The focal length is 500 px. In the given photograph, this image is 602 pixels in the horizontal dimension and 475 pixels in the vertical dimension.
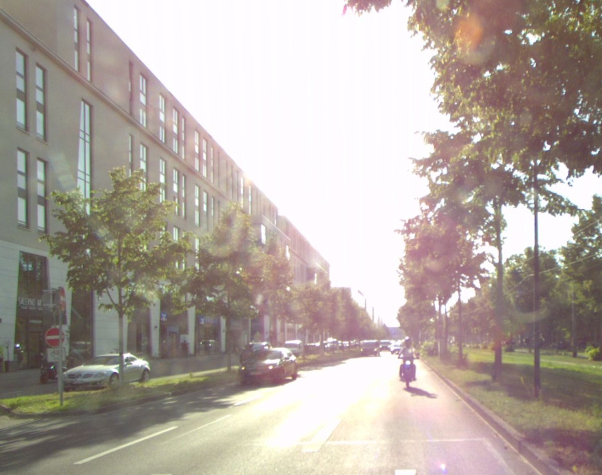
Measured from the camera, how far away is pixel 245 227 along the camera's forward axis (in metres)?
28.5

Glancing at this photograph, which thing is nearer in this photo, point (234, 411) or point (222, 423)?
point (222, 423)

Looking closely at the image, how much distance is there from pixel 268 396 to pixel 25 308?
2212 cm

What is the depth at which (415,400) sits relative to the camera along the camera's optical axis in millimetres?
13211

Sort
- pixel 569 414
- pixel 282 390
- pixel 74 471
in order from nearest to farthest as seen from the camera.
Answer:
pixel 74 471 < pixel 569 414 < pixel 282 390

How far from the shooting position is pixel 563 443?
20.3 feet

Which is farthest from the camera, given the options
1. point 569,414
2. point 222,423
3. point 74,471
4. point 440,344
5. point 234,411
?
point 440,344

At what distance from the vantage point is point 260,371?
20.3 metres

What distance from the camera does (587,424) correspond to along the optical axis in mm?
7569

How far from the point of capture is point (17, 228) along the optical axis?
108 ft

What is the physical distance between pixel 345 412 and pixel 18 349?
30.8 meters

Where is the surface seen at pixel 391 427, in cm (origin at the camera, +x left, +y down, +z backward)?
(-179, 369, -920)

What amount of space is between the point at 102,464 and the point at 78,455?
1.11 m

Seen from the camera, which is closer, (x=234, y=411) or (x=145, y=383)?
(x=234, y=411)

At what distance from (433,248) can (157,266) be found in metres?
8.51

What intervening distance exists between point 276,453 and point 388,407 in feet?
17.5

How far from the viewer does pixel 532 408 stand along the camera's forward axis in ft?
31.1

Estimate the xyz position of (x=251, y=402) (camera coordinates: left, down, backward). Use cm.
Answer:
(136, 482, -1455)

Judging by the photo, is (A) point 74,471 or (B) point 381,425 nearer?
(A) point 74,471

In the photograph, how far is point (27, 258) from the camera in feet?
110

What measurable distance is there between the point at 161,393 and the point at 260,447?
9.75 metres

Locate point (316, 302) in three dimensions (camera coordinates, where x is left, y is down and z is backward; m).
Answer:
(-1.70, 5.77, -44.62)

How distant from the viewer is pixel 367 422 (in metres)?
9.94
